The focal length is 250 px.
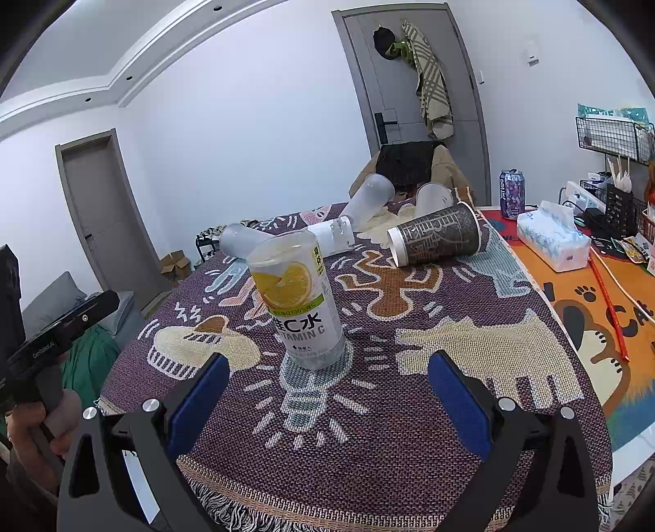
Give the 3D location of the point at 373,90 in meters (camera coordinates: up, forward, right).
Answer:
(1.345, 1.384, 0.324)

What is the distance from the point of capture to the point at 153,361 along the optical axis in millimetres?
312

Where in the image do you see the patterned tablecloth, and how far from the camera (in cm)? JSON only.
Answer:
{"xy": [409, 430], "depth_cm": 17.0}

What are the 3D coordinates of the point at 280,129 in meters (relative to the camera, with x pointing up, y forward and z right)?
(1.169, 1.668, -0.361)

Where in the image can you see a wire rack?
(614, 131)

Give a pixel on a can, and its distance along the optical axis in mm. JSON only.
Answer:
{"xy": [512, 192], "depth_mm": 425}

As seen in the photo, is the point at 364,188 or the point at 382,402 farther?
the point at 364,188

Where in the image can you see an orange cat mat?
(579, 278)

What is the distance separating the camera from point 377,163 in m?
1.081

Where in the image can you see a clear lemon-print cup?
(299, 303)

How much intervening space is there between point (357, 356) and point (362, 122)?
5.846 feet

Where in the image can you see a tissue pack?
[553,240]

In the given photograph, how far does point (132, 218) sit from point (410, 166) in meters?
2.776

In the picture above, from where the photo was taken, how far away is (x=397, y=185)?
3.435ft

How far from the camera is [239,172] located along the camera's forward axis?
191.7cm

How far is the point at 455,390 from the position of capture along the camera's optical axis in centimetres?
8.3

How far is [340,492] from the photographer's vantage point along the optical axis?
13.6cm

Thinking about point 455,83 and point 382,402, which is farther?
point 455,83

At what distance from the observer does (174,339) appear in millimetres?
350

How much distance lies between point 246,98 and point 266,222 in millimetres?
1605

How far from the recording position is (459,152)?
1.475 metres

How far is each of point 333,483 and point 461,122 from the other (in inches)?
79.04
